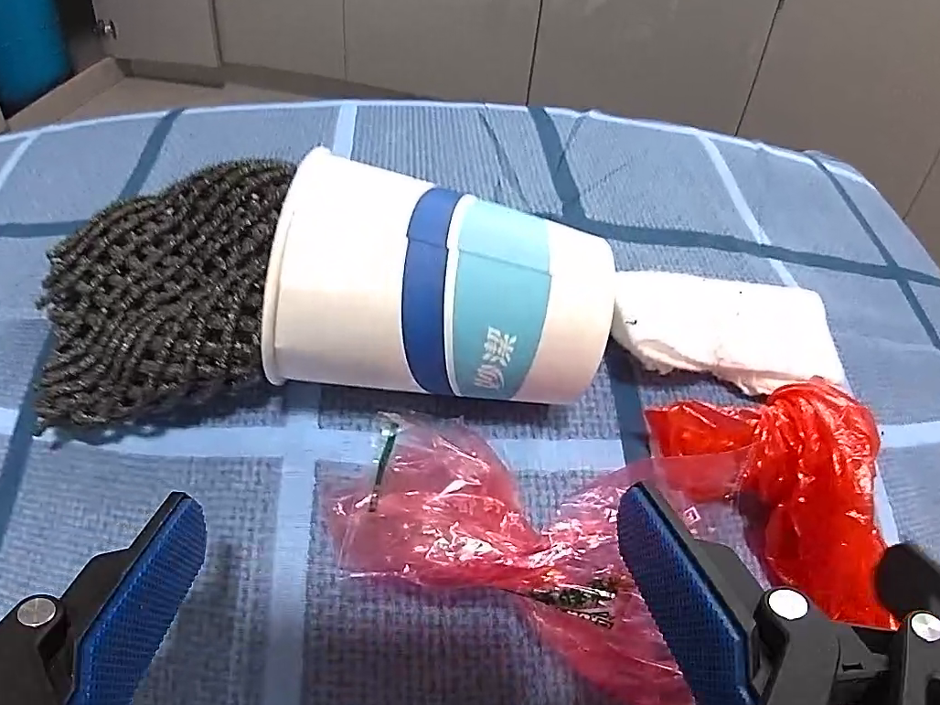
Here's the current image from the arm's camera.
> width of the paper cup at (400, 283)?
5.4cm
> What's the depth of the paper cup at (400, 283) in this frame?
13.6cm
> Work out how long the paper cup at (400, 283) is.
8.8cm
